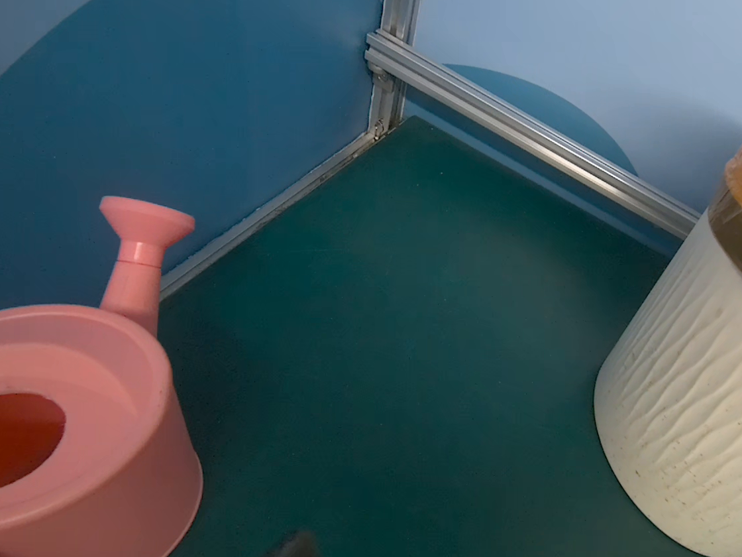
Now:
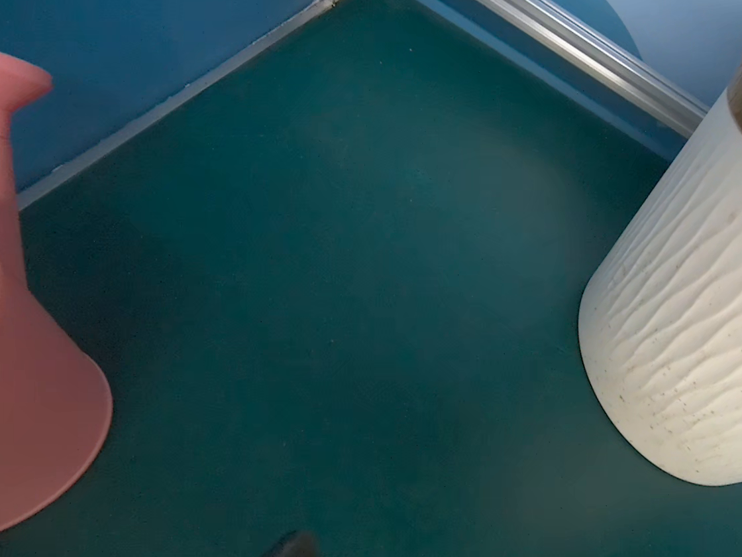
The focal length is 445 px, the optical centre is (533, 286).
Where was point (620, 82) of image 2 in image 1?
[619, 194]
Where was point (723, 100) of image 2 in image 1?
[705, 219]
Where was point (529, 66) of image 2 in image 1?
[540, 180]
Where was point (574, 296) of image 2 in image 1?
[589, 380]
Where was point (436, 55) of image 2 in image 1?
[462, 175]
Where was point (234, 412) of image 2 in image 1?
[299, 491]
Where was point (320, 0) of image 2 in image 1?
[364, 134]
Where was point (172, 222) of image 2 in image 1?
[251, 324]
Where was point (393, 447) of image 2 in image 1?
[434, 524]
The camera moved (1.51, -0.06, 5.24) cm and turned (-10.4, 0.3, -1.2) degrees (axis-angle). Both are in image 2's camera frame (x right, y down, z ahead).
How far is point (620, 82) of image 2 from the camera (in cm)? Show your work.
Same point in image 1: (619, 194)
Lens distortion: small, but non-square pixels can throw off triangulation
Depth ≈ 47.8 cm
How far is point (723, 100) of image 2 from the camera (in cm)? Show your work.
Same point in image 1: (705, 219)
Lens distortion: small, but non-square pixels can throw off triangulation
Depth ≈ 24.6 cm
